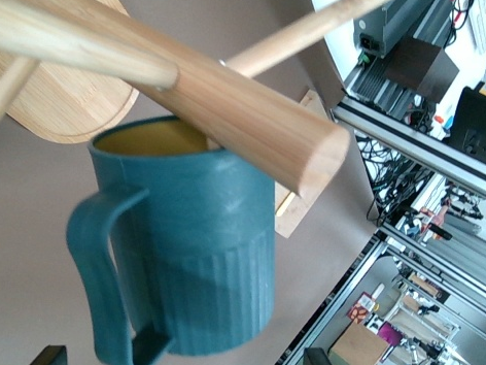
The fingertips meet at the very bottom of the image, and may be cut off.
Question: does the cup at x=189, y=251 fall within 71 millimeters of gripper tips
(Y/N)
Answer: Y.

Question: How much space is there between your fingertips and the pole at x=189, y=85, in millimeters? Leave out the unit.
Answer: 106

